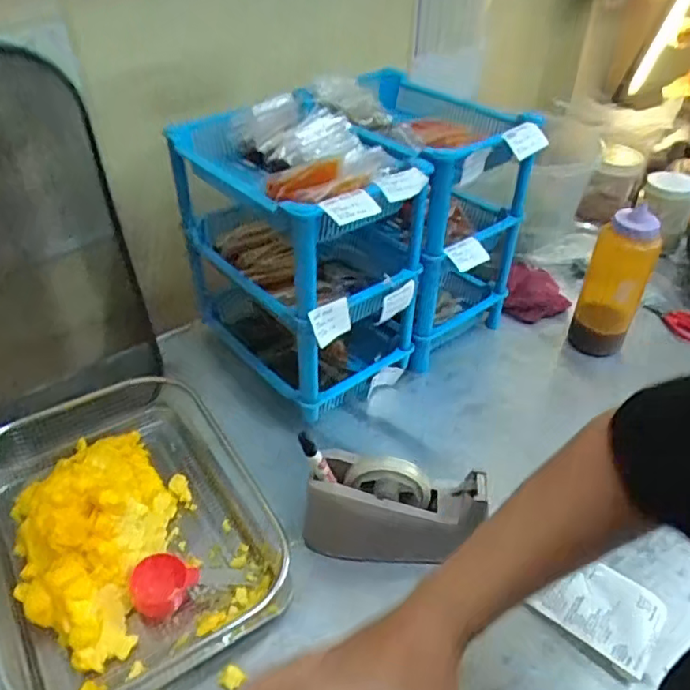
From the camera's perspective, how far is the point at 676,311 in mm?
1006

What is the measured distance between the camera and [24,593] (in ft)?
1.979

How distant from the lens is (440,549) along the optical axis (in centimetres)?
67.0

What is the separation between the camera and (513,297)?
1.062 metres

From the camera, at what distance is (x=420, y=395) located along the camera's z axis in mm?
875

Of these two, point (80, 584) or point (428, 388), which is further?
point (428, 388)

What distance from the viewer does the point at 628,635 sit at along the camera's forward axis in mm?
587

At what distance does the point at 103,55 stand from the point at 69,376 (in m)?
0.578

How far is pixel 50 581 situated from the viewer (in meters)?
0.599

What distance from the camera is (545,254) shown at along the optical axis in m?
1.020

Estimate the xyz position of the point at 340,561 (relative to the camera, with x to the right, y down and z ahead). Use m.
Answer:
(-0.005, 0.242, 0.678)

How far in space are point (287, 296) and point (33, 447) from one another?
15.53 inches

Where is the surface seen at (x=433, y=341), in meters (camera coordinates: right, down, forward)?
(0.129, -0.005, 0.886)

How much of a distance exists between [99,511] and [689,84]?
1578mm

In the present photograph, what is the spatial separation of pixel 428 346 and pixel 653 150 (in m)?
0.866

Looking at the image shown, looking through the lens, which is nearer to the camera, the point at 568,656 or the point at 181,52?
the point at 568,656

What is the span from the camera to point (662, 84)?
58.42 inches

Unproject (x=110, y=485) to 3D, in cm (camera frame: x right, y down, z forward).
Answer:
(-25.3, 15.2, 65.7)

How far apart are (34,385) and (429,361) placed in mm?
724

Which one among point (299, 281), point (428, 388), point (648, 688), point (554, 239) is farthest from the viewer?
point (554, 239)

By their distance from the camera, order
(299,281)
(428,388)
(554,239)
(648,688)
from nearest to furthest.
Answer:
1. (648,688)
2. (299,281)
3. (428,388)
4. (554,239)

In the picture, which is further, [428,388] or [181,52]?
[181,52]

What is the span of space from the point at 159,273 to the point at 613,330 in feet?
2.349
